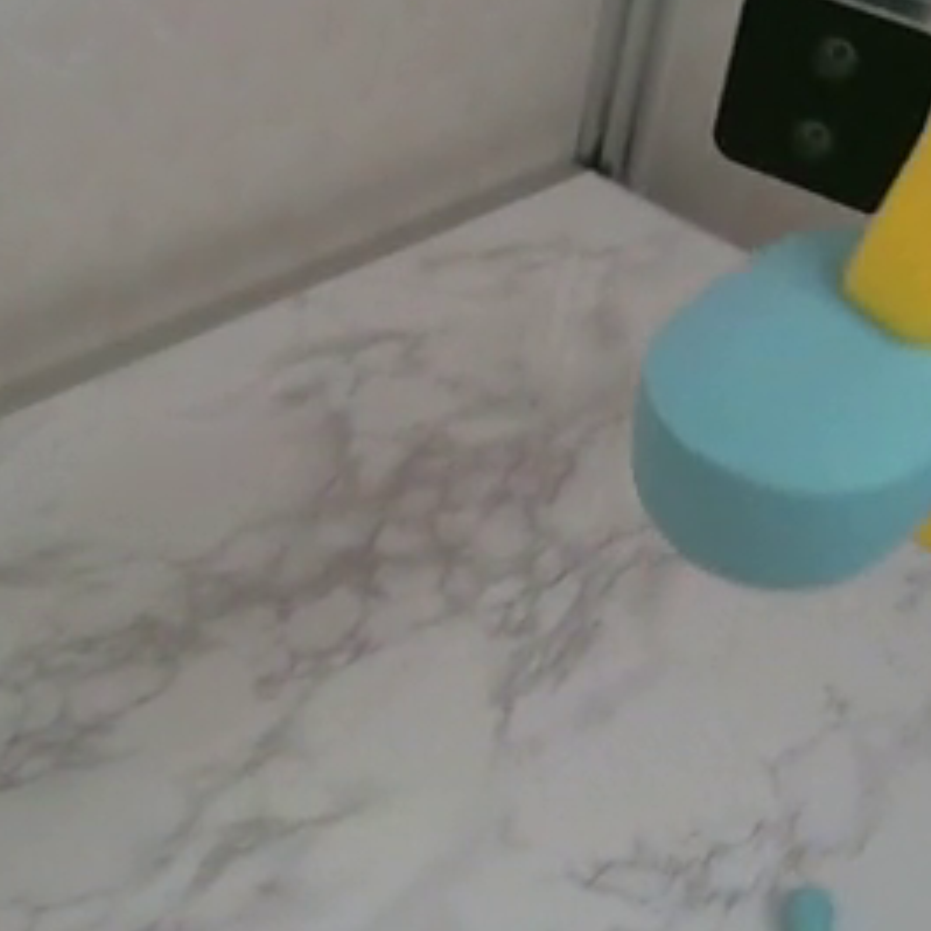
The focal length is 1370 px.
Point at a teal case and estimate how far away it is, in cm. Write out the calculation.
Position in the image: (820, 446)
Edge pixels: (701, 568), (869, 323)
Apparent size = √((869 - 701)² + (568 - 323)²) = 297 px
Physical size ≈ 3.9 cm
Distance from the camera = focal length × physical size / apparent size = 1370 × 3.9 / 297 = 18.0 cm
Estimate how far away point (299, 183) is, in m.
0.744
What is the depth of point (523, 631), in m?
0.551
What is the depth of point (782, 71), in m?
0.264
